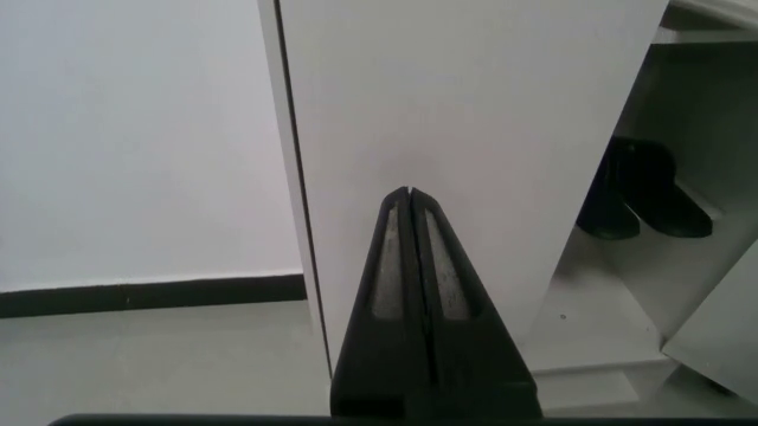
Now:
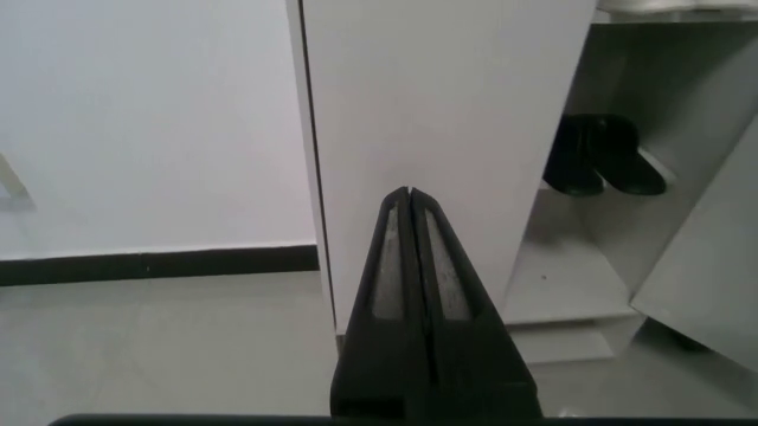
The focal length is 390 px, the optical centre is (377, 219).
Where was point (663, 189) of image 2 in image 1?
[711, 231]
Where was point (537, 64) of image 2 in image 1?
[574, 97]
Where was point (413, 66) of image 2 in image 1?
[420, 102]
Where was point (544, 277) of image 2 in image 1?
[563, 317]
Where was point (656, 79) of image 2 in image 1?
[695, 99]
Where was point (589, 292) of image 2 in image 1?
[614, 336]
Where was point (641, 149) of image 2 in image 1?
[677, 180]
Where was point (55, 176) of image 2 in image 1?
[19, 205]
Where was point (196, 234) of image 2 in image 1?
[179, 264]
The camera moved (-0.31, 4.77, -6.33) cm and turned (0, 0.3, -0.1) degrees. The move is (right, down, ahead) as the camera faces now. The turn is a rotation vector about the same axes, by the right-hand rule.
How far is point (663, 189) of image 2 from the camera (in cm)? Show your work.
In image 1: (711, 231)
Lens distortion: small
Without the rotation = (711, 231) rotated by (0, -0.3, 0.1) degrees = (707, 232)
Shift in x = 707 - 663 = 44 px
Pixels from centre = 707 - 377 = 330 px
Depth = (focal length * move right - pixels from centre * move ahead) / shift = (390 * (-0.31) - 330 * (-6.33)) / 44 = (-120.9 - (-2088.9)) / 44 = 1968 / 44 = 44.7 cm
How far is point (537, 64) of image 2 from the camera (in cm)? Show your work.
In image 1: (574, 97)
Lens distortion: small
Without the rotation = (574, 97) rotated by (0, -0.3, 0.1) degrees = (572, 98)
Shift in x = 572 - 537 = 35 px
Pixels from centre = 572 - 377 = 195 px
Depth = (focal length * move right - pixels from centre * move ahead) / shift = (390 * (-0.31) - 195 * (-6.33)) / 35 = (-120.9 - (-1234.35)) / 35 = 1113.45 / 35 = 31.8 cm
